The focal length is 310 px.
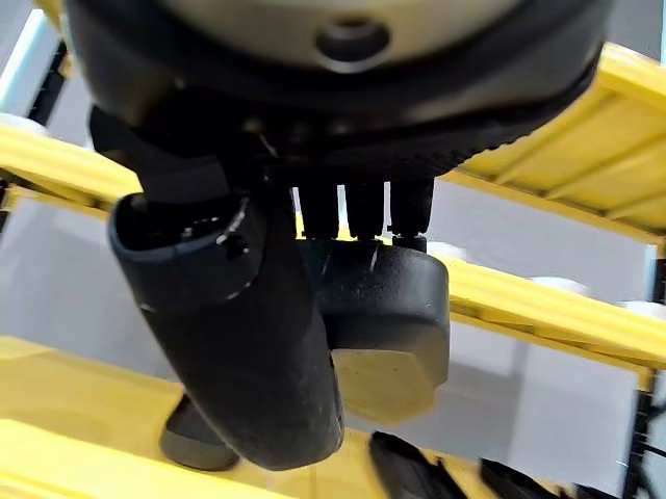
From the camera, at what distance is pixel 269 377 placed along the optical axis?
0.222 feet

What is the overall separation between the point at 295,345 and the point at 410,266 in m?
0.048

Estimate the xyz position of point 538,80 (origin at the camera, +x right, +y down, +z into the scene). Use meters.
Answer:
(0.031, -0.027, 0.048)

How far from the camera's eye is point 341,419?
0.095m

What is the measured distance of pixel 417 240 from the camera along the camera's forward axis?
12.9cm

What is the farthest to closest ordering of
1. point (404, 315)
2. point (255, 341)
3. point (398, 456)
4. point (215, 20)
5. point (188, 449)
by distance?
point (398, 456)
point (188, 449)
point (404, 315)
point (255, 341)
point (215, 20)

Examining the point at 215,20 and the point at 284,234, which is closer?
the point at 215,20

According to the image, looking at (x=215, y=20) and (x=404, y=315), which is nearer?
(x=215, y=20)

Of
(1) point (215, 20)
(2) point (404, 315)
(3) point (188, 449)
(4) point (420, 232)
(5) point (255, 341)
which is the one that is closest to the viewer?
(1) point (215, 20)

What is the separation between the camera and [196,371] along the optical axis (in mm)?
64

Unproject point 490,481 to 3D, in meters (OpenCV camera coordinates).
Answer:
(0.320, 0.451, 0.638)

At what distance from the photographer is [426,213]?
0.121 meters

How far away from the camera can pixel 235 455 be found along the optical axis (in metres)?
0.449

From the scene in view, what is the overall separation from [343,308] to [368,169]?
3.8 centimetres

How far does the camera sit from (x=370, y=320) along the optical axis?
8.6 centimetres

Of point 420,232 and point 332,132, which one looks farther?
point 420,232

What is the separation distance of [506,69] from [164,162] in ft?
0.183

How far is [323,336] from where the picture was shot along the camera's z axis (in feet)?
0.255

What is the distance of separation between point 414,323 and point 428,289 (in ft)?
0.042

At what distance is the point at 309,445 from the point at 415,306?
48 mm

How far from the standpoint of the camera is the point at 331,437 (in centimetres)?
9.0

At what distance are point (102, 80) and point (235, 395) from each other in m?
0.062

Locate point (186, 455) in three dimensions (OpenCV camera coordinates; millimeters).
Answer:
(-196, 266, 426)
